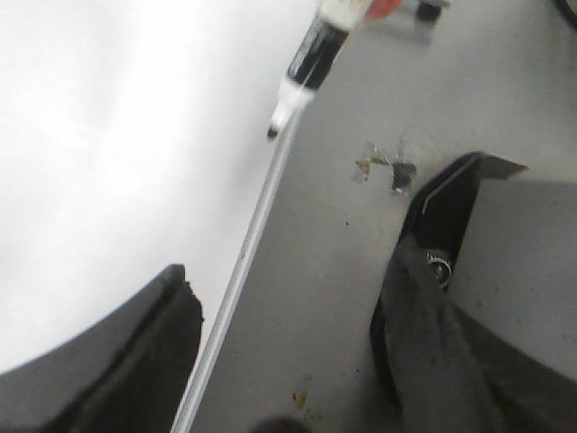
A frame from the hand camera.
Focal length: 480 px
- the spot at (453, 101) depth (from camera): 108 cm
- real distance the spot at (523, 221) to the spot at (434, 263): 20 cm
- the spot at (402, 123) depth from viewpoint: 108 cm
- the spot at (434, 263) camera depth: 88 cm
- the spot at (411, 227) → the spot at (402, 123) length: 25 cm
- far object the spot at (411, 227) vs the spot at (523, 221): The spot at (411, 227)
